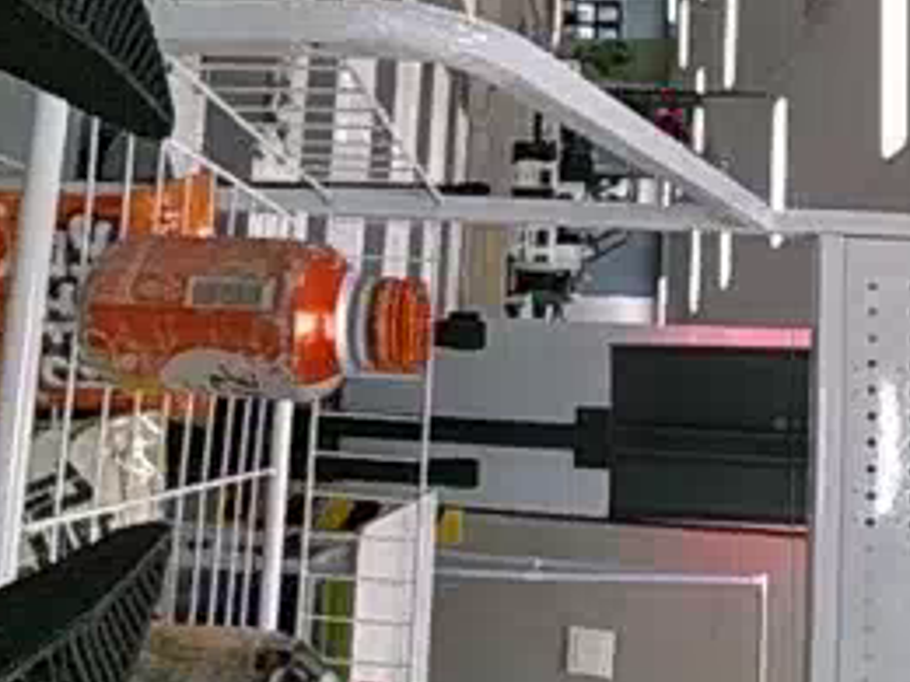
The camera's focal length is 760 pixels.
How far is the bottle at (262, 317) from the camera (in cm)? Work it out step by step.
Real span ~ 13.3 cm
Opposite edges: (81, 305), (427, 329)
Span in pixels = sqrt((427 - 81)**2 + (329 - 305)**2) = 347 px
Depth = focal length * real span / span in pixels = 760 * 13.3 / 347 = 29.1 cm
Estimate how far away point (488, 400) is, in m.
2.078
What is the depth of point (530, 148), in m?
8.520
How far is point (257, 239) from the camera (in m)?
0.298
